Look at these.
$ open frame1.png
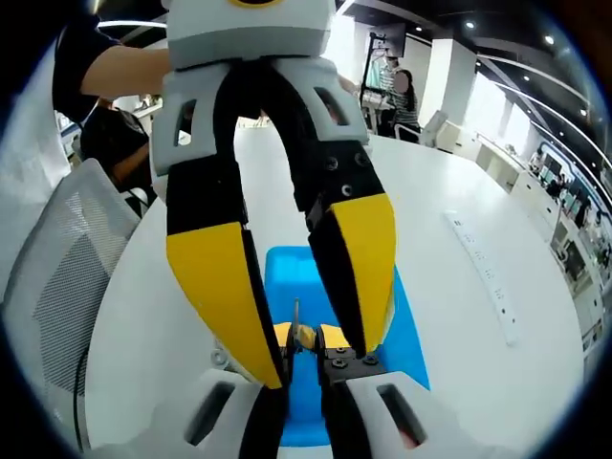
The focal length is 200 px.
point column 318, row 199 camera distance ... 2.5 inches
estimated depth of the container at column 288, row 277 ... 8.1 inches
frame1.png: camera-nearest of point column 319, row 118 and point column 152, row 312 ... point column 319, row 118
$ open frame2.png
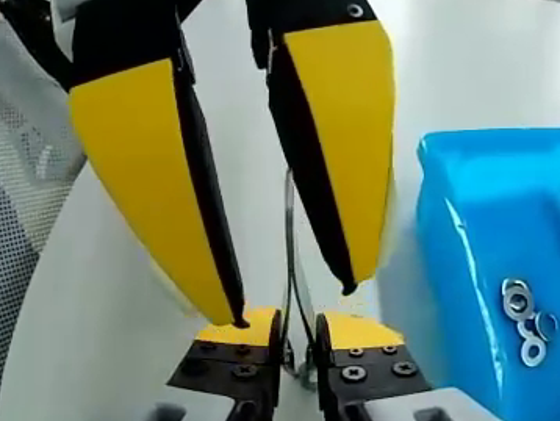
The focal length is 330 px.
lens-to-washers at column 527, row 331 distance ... 4.8 inches
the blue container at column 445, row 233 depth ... 5.1 inches
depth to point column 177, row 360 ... 5.7 inches
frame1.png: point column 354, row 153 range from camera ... 2.5 inches
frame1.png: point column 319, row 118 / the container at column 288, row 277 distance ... 6.6 inches
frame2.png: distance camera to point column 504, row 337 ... 4.9 inches
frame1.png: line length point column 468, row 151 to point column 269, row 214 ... 128.3 inches
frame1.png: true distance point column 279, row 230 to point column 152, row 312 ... 7.8 inches
